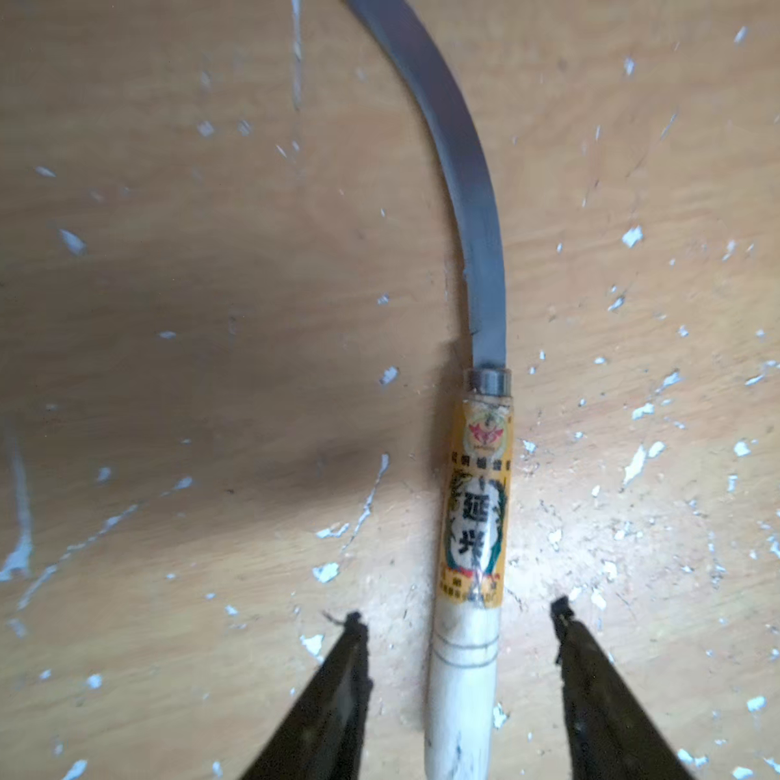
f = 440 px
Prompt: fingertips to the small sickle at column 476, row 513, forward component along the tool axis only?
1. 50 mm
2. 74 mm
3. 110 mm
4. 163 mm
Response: 1. 50 mm

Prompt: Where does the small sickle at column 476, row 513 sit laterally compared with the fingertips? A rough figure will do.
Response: 7 mm to the right.

